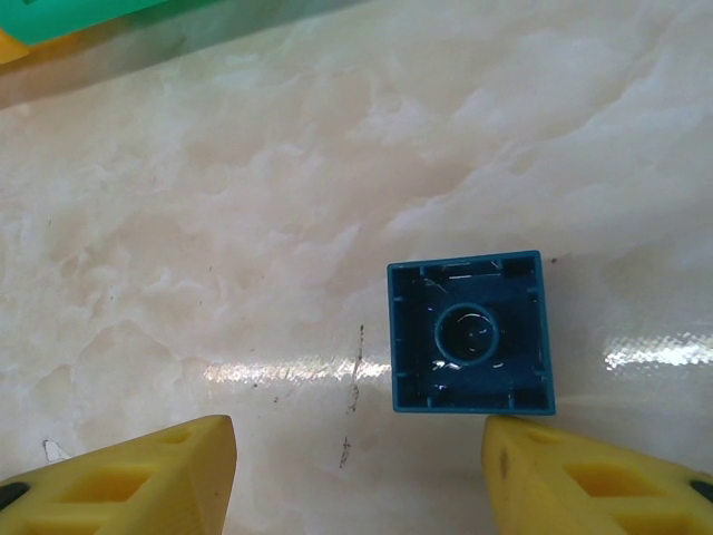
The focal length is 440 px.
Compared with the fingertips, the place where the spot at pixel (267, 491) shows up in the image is lower.
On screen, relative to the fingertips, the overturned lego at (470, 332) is higher.
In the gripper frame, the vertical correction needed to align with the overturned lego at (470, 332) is 0.02 m up.
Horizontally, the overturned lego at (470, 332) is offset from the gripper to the right.
